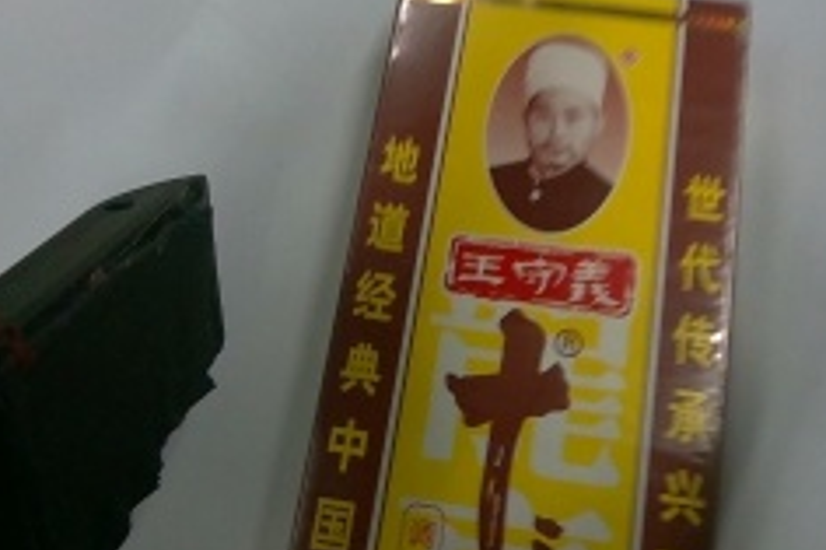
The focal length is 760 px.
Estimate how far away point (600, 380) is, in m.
0.109
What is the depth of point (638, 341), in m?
0.110
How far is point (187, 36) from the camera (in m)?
0.156
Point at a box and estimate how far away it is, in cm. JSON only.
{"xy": [512, 481], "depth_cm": 10.6}
